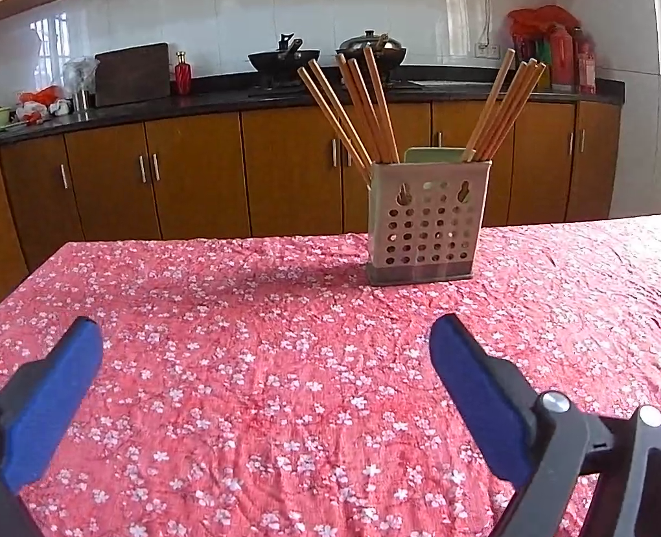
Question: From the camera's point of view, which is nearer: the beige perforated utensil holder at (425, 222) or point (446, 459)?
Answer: point (446, 459)

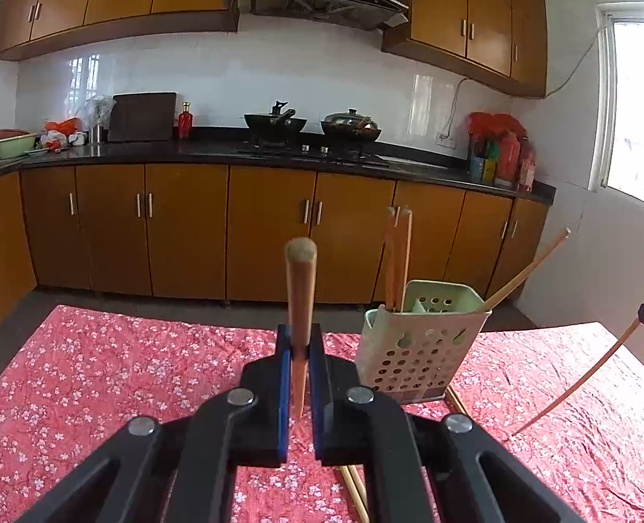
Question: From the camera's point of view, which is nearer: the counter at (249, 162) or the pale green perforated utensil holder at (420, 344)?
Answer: the pale green perforated utensil holder

